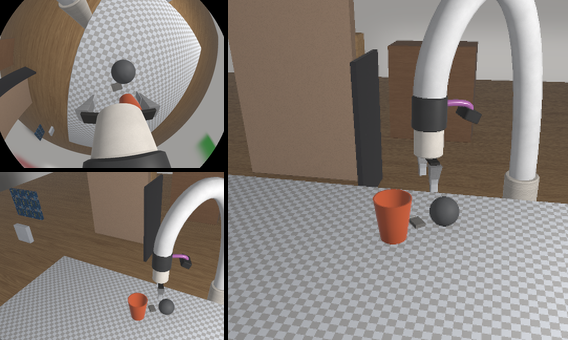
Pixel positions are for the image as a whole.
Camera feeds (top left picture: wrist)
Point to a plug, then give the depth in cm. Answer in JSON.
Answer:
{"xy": [116, 87], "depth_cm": 24.7}

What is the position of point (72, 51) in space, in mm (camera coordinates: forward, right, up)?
(767, -468, 388)

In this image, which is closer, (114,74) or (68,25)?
(114,74)

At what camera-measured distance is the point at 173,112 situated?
143.3 centimetres

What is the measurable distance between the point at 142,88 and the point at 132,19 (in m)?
0.243

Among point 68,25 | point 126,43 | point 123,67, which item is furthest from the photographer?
point 68,25

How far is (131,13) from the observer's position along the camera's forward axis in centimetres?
15.7

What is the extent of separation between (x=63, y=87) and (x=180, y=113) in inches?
119.86

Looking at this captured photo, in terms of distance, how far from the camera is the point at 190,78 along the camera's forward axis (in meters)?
0.271

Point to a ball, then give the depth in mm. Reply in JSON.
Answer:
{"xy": [123, 71], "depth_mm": 170}

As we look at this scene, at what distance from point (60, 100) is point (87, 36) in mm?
1245

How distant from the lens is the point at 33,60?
28.05 inches

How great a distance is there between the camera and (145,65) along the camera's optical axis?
0.232 meters

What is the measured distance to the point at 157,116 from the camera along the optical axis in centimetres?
35.6

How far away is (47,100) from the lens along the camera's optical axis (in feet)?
3.385

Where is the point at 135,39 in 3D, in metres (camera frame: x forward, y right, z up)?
(0.195, 0.071, 0.136)

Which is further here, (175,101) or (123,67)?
(175,101)

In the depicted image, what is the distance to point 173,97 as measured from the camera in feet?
1.020

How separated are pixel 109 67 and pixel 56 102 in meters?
1.333
